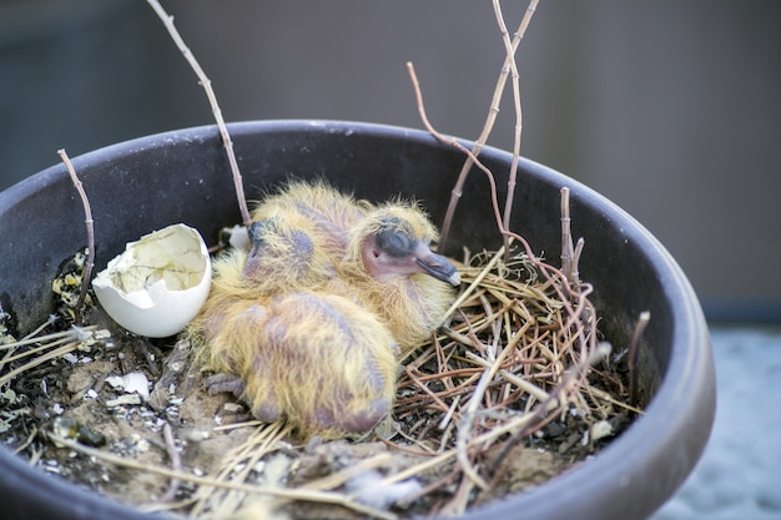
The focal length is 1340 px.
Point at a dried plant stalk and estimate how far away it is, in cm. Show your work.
Pixel: (90, 232)
Edges: (64, 150), (79, 318)
Size in pixels = √((79 - 64)² + (318 - 150)²) = 169 px
Actual size ≈ 4.4 cm
Depth = focal length × actual size / size in pixels = 1340 × 4.4 / 169 = 34.9 cm
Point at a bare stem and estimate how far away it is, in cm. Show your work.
Pixel: (454, 145)
Edges: (407, 62), (504, 232)
Size in pixels = √((504 - 407)² + (232 - 62)²) = 196 px
Actual size ≈ 5.1 cm
Depth = focal length × actual size / size in pixels = 1340 × 5.1 / 196 = 34.9 cm
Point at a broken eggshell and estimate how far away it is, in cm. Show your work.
Pixel: (156, 282)
Edges: (111, 317), (205, 243)
Size in pixels = √((205 - 111)² + (317 - 243)²) = 120 px
Actual size ≈ 3.1 cm
Depth = focal length × actual size / size in pixels = 1340 × 3.1 / 120 = 34.6 cm
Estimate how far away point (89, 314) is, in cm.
35.9
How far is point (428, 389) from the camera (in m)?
0.345
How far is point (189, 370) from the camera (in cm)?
34.4
